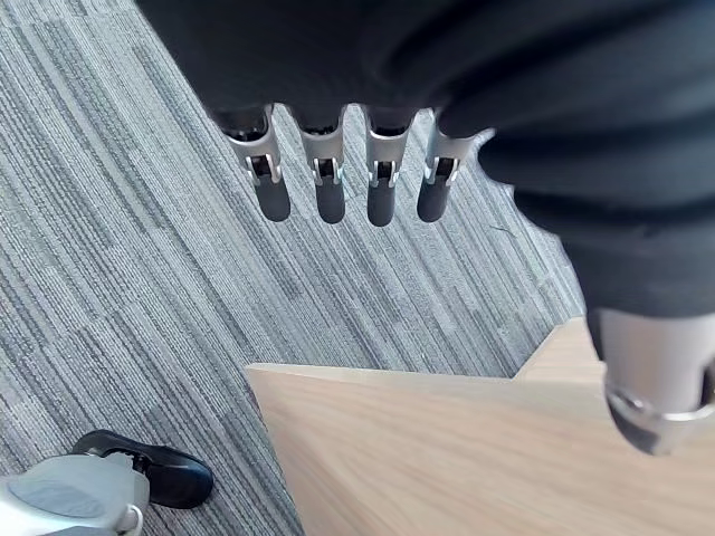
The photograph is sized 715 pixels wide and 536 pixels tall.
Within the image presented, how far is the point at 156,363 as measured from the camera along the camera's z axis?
1.669ft

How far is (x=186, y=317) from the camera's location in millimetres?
538

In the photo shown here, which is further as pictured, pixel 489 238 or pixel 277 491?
pixel 489 238

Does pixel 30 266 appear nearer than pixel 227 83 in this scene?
No

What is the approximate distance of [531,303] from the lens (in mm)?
944

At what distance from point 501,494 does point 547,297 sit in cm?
99.7

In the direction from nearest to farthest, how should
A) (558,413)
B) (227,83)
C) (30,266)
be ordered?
1. (227,83)
2. (558,413)
3. (30,266)

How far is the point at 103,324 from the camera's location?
489 millimetres

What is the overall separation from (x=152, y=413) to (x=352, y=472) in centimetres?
40.6

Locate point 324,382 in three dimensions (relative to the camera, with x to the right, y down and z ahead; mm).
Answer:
(-30, 77, 243)

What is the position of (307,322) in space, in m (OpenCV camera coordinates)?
(-0.110, 0.086, 0.632)

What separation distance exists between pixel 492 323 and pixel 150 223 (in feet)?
2.505

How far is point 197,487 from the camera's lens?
19.42 inches

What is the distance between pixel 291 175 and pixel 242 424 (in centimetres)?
46.1

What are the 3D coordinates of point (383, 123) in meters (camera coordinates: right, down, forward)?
(0.006, -0.055, 0.120)

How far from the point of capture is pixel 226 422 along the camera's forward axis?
53.7 centimetres

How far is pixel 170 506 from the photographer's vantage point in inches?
18.82

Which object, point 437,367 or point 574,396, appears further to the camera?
point 437,367

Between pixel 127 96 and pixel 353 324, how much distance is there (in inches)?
21.63

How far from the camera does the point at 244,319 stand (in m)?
0.579

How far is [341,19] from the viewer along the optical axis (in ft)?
0.163

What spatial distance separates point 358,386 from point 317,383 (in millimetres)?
68

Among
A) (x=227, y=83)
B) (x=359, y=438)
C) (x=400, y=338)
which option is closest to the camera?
(x=227, y=83)
